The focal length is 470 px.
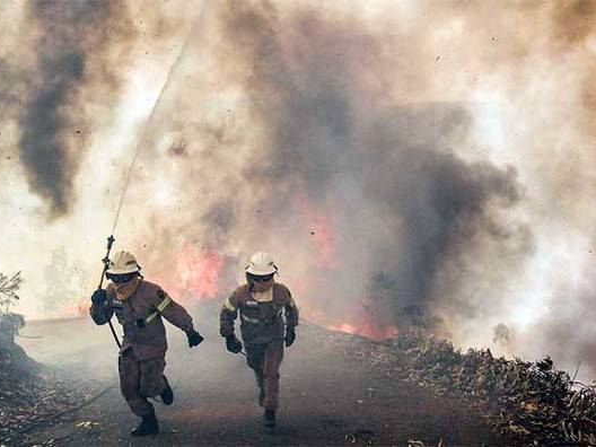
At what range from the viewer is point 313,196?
2097 cm

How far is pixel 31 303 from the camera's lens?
30477 millimetres

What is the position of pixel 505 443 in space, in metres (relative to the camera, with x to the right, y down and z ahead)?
(2.65, 2.80, 5.99)

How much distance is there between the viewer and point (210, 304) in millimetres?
16007

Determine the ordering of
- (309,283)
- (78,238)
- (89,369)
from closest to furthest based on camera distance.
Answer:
(89,369), (309,283), (78,238)

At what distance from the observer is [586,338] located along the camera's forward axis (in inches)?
938

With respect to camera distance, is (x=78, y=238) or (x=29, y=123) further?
(x=78, y=238)

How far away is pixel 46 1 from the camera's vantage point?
15.9 meters

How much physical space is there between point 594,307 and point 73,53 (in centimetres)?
2559

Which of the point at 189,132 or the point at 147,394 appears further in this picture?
the point at 189,132

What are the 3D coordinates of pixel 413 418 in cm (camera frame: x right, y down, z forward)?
(172, 288, 696)

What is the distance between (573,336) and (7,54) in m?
28.2

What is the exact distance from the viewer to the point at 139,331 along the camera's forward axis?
641 centimetres

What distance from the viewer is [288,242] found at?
19.9 metres

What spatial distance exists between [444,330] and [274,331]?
49.5 feet

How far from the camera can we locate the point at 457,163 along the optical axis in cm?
2145

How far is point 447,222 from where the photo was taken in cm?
2086

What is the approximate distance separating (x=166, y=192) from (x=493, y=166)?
14.7 meters

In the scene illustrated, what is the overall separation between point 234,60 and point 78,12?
21.5 ft

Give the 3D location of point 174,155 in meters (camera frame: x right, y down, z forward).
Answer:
(-5.27, -2.92, 20.10)

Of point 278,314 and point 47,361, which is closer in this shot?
point 278,314

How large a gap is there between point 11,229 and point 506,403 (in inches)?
1120

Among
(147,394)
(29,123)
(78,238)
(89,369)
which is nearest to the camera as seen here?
(147,394)
